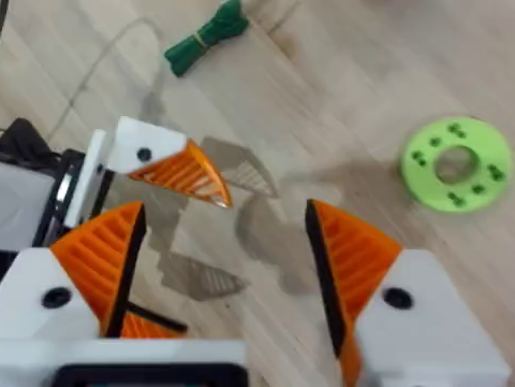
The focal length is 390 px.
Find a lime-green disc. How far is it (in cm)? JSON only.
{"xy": [468, 195], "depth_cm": 35.5}
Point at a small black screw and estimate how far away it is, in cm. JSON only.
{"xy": [58, 296], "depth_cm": 14.9}
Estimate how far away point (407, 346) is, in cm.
8.4
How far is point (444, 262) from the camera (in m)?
0.38
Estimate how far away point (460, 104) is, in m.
0.37
